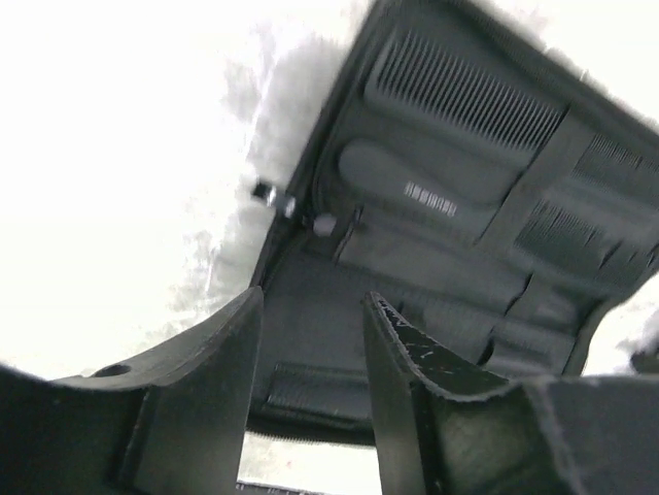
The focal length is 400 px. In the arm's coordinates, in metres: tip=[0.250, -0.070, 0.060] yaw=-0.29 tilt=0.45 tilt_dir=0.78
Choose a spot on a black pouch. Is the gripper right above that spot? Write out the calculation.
Black pouch: at (470, 186)
Where the gripper would land: (295, 244)
Offset right in the picture ≈ 0.082 m
Offset up in the picture ≈ 0.025 m
Picture right, in the arm's axes = (cos(yaw), sin(yaw)) = (cos(-0.29), sin(-0.29)) = (0.958, -0.286)
Picture up, in the arm's axes = (-sin(yaw), cos(yaw)) = (0.286, 0.958)
Move = offset right · picture right + offset up · picture up = 0.082 · (0.958, -0.286) + 0.025 · (0.286, 0.958) = (0.086, 0.000) m
Goal = tip + move = (0.250, -0.070) + (0.086, 0.000) = (0.336, -0.070) m
Length of the move = √(0.086² + 0.000²) = 0.086 m
Lined up (within 0.02 m)? 0.086 ≥ 0.02, so no
